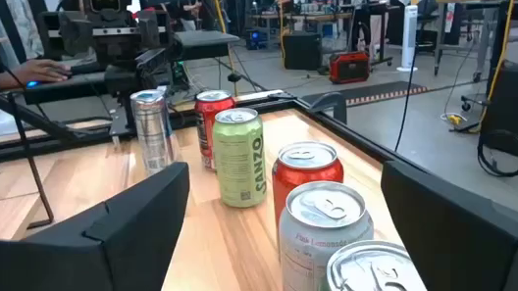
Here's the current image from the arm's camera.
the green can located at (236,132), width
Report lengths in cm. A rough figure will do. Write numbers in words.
Six centimetres

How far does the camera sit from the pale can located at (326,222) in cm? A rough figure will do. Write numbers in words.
Twenty centimetres

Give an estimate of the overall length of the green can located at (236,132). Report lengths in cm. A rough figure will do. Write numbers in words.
Thirteen centimetres

